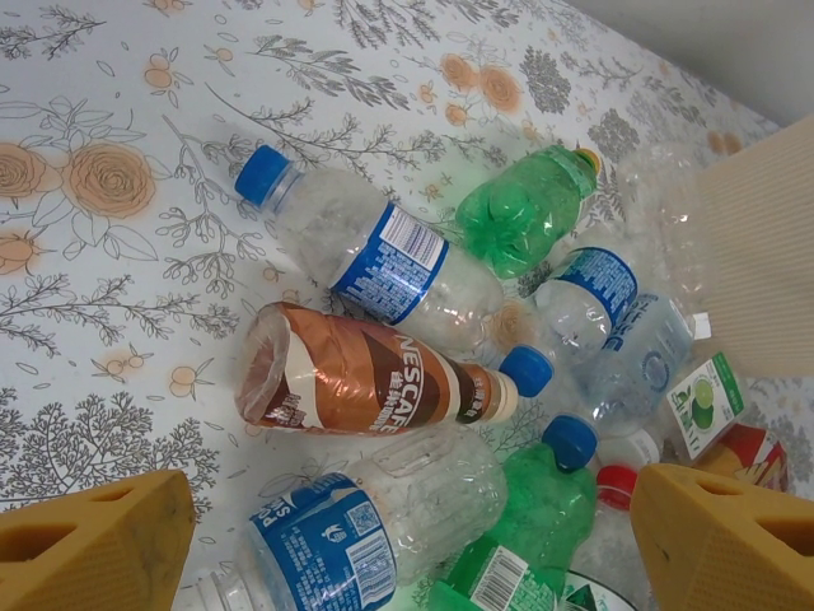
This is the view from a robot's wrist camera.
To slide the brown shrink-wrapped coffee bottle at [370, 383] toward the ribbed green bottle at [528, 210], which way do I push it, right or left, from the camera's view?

right

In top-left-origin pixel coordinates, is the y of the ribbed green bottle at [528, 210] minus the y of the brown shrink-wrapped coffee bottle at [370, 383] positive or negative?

negative

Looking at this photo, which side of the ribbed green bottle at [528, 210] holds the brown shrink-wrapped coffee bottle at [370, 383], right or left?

left

